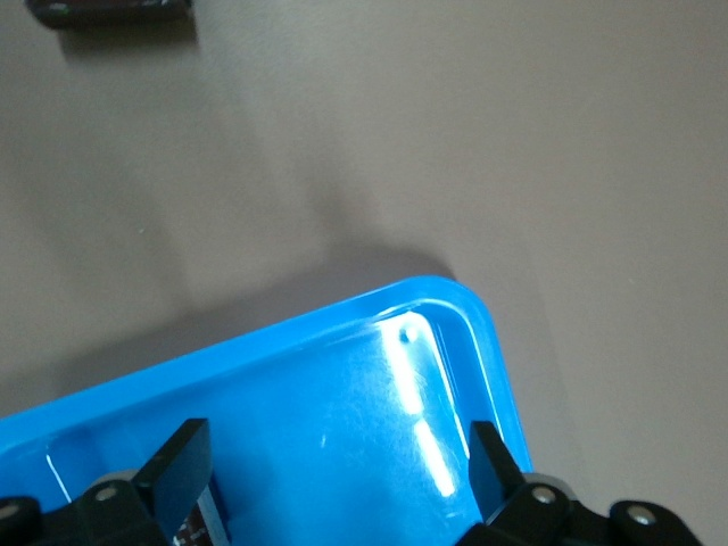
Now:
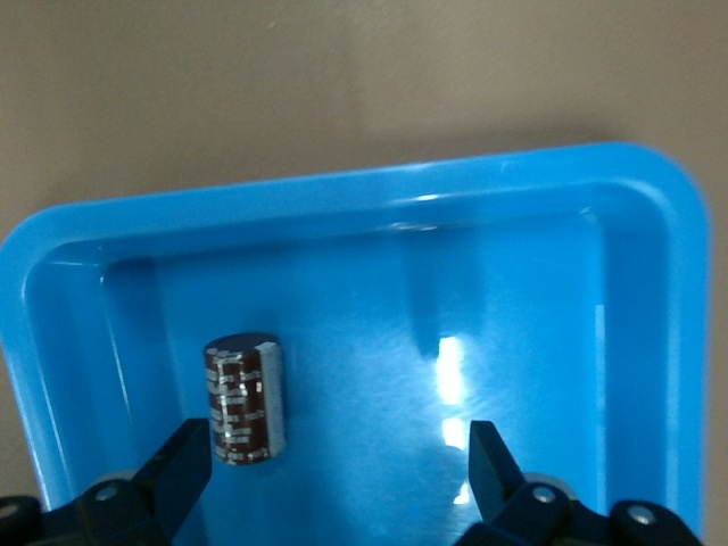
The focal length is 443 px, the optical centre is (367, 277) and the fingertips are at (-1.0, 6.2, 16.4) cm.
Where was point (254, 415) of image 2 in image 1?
[197, 534]
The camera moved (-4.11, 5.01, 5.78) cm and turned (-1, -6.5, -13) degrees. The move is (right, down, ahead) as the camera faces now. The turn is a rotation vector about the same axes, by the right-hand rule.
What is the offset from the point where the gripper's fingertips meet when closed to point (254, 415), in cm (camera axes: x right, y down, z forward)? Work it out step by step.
In image 1: (197, 534)
Lens distortion: small
Corrected for the turn = (197, 534) rotated by (1, 6.5, 13) degrees = (204, 476)
Parallax in y = 476 - 415 = 61 px
Pixels from centre = 476 - 277 = 199 px
Depth = (focal length * move down - pixels from centre * move ahead) / parallax = (443 * 5.01 - 199 * 5.78) / 61 = (2219.43 - 1150.22) / 61 = 1069.21 / 61 = 17.5 cm
Right of the camera = (x - centre x) * depth / focal length = (254 - 367) * 17.5 / 443 = -4.5 cm
Down from the camera = (y - centre y) * depth / focal length = (415 - 277) * 17.5 / 443 = 5.5 cm
From the fingertips = (right, down, depth) - fingertips = (-4.5, 5.5, 17.5) - (-1.0, 6.2, 16.4) = (-3.5, -0.7, 1.1) cm
Between the fingers? maybe
